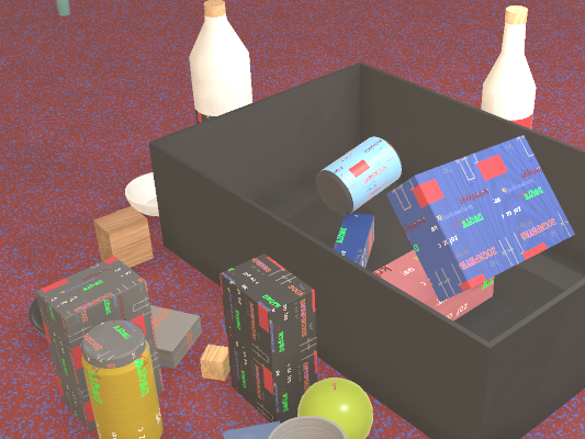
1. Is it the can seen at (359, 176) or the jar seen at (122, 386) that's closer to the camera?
The jar
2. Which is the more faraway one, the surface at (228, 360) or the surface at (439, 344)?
The surface at (228, 360)
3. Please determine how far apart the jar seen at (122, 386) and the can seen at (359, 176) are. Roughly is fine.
0.49 m
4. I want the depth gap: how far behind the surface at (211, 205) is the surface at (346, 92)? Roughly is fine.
0.28 m
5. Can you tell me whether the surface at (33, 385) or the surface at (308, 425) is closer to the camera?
The surface at (308, 425)
